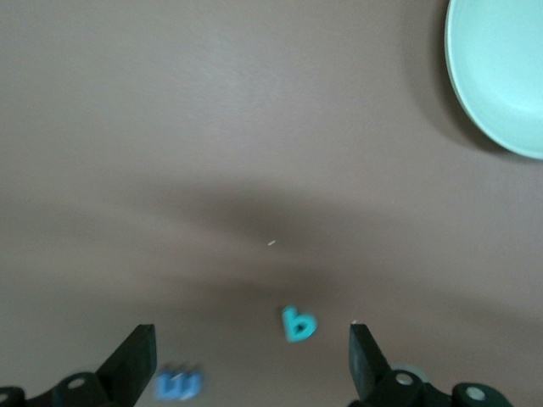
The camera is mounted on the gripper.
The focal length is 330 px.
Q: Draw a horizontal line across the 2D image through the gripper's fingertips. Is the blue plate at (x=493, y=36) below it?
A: No.
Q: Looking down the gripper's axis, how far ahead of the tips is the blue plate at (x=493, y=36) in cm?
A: The approach-axis offset between the TCP and the blue plate is 11.7 centimeters.
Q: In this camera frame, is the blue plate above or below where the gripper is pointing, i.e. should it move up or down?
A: Pointing the TCP at the blue plate means moving it in the image up.
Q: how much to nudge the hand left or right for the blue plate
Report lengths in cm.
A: The sideways correction needed to align the end effector with the blue plate is 18.7 centimeters right.
